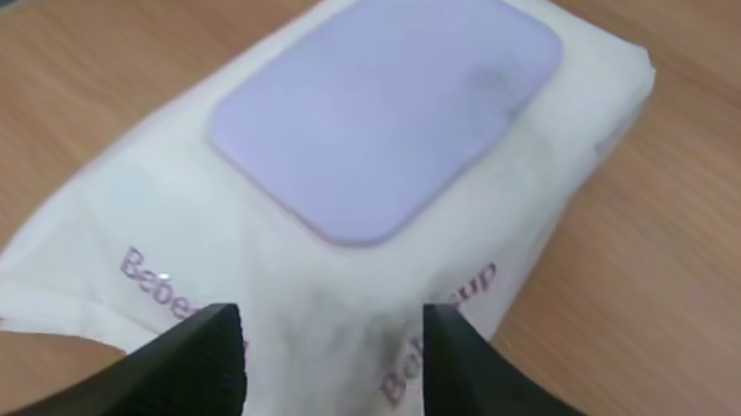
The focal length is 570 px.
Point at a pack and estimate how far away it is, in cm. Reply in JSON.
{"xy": [341, 210], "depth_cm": 14.6}
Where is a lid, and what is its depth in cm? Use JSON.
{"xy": [386, 99], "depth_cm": 16.5}
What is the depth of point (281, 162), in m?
0.154
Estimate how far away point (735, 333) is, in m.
0.222
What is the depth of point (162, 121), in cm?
16.5
